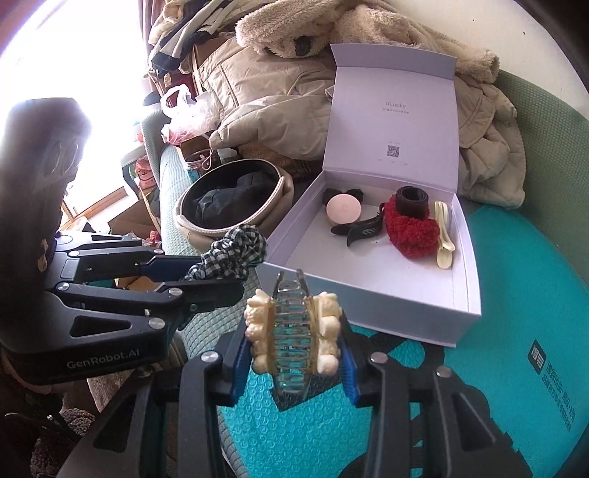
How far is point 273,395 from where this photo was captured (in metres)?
0.18

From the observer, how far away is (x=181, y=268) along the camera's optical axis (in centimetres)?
14.2

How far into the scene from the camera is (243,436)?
0.486 ft

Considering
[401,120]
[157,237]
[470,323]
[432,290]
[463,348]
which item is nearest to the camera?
[470,323]

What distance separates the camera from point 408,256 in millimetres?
264

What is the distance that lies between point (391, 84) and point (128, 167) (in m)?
1.37

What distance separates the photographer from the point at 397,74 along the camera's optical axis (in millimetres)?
277

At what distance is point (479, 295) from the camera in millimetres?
150

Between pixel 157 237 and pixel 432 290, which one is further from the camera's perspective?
pixel 157 237

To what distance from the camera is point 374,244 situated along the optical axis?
0.964ft

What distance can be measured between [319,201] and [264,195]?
3.58 inches

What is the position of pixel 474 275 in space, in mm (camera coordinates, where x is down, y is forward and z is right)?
(21, 170, 180)

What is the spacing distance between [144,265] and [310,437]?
188 mm

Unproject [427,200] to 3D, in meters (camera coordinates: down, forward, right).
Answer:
(-0.068, 0.244, 0.170)

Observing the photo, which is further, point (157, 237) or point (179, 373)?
point (157, 237)

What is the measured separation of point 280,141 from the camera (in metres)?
0.35

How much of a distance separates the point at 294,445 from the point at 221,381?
0.14 meters
